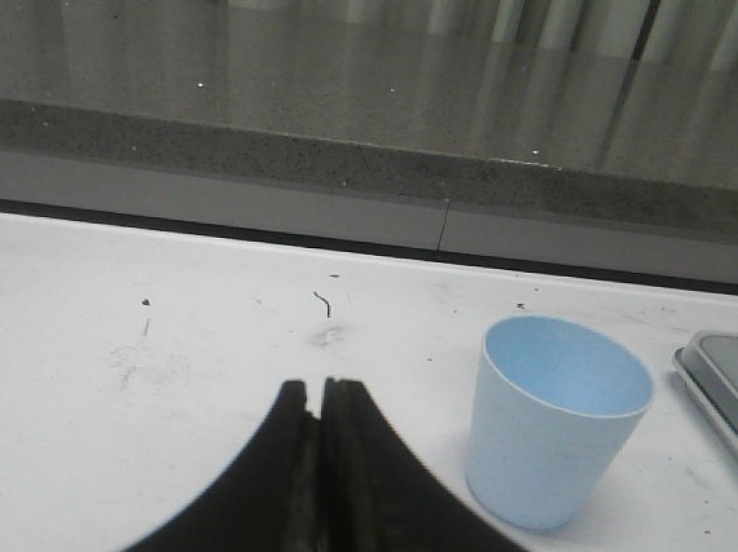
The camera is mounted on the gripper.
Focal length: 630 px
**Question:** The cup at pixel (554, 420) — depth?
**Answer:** 26.5 cm

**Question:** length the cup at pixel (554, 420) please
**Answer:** 10.2 cm

